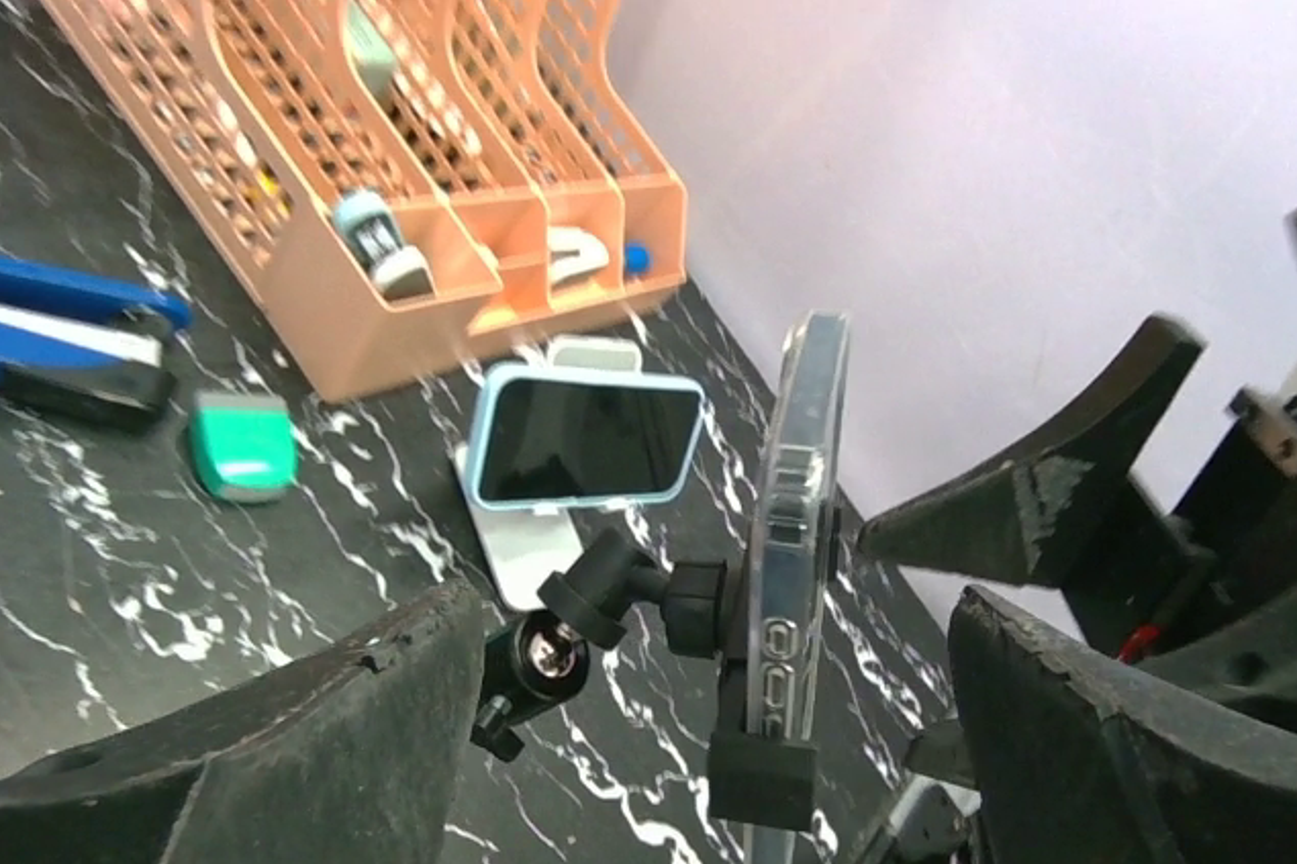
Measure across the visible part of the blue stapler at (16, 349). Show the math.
Real size: about 6.0 cm
Edge pixels: (6, 396), (36, 265)
Size in pixels = sqrt((36 - 6)^2 + (396 - 265)^2) = 134 px
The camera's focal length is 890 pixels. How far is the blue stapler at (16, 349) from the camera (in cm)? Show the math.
Depth = focal length * real size / size in pixels = 890 * 6.0 / 134 = 39.9 cm
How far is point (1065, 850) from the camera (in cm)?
9.8
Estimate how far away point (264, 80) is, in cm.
57.5
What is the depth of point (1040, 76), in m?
0.64
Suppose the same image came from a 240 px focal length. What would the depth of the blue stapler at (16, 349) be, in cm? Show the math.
Depth = focal length * real size / size in pixels = 240 * 6.0 / 134 = 10.7 cm
